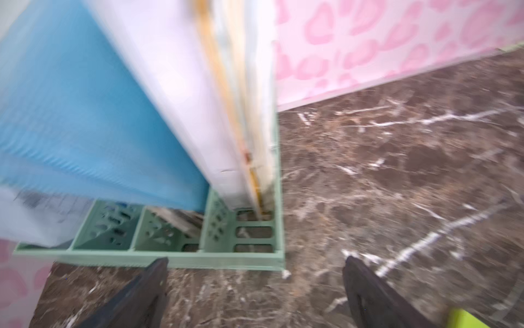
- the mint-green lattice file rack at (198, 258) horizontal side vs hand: left
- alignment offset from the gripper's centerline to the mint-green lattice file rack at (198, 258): 6.1cm left; 8.4cm down
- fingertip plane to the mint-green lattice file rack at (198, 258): 6.9cm
